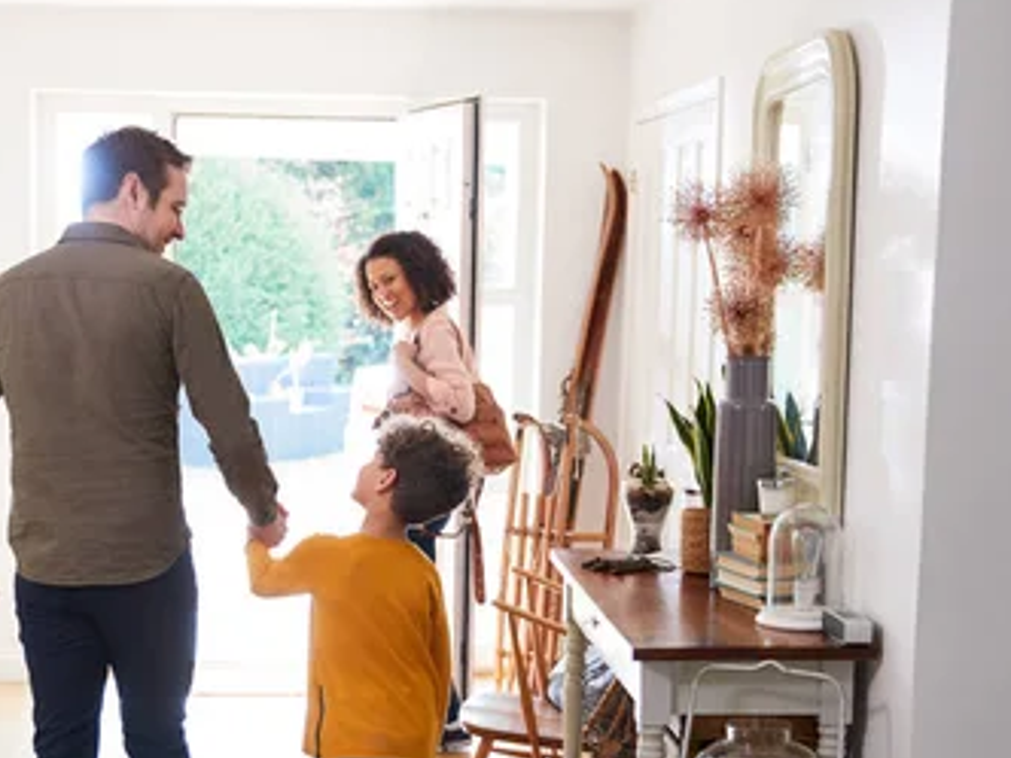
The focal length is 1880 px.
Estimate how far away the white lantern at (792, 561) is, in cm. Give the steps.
Opposite edges: (806, 504), (788, 632)
Physical size ≈ 25.8 cm
Apparent size = √((806 − 788)² + (632 − 504)²) = 129 px
Distance = focal length × physical size ÷ apparent size = 1880 × 25.8 ÷ 129 = 376.0 cm
